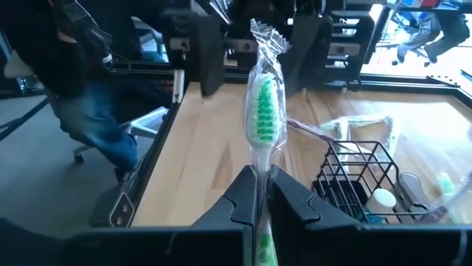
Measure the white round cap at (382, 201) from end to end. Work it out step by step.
Actual size ≈ 2.7 cm
Opposite edges: (375, 212), (389, 191)
Size in the image = √((389 − 375)² + (212 − 191)²) = 25 px
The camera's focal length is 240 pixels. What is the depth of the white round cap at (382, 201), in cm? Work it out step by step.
Distance = focal length × actual size / size in the image = 240 × 2.7 / 25 = 25.9 cm
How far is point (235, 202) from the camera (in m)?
0.069
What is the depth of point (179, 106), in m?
0.550
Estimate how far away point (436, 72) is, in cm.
71.2
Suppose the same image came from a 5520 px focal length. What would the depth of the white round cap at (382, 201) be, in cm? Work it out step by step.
Distance = focal length × actual size / size in the image = 5520 × 2.7 / 25 = 596.2 cm
